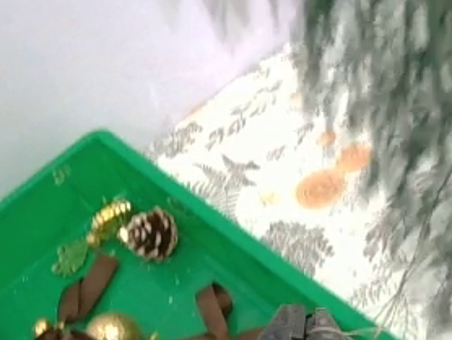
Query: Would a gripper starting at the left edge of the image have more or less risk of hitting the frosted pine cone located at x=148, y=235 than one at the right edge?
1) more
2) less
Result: 1)
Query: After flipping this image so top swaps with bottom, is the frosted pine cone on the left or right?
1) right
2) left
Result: 2)
